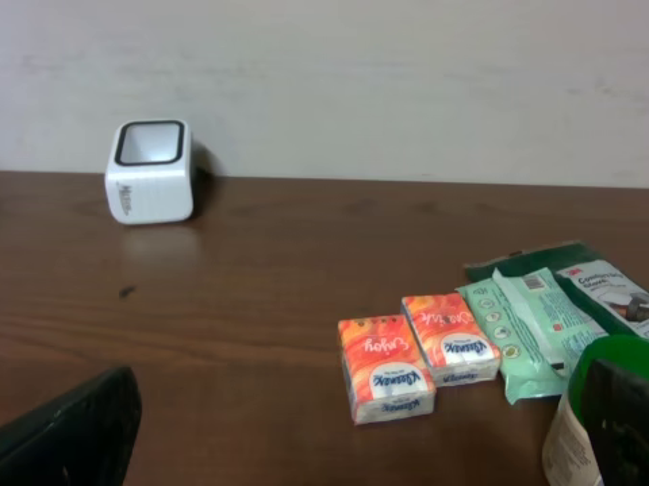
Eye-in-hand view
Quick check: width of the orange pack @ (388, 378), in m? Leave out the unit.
0.05
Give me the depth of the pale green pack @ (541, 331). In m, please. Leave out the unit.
0.32
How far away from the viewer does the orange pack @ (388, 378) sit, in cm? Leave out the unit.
28
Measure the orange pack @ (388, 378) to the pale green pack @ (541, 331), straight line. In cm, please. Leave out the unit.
13
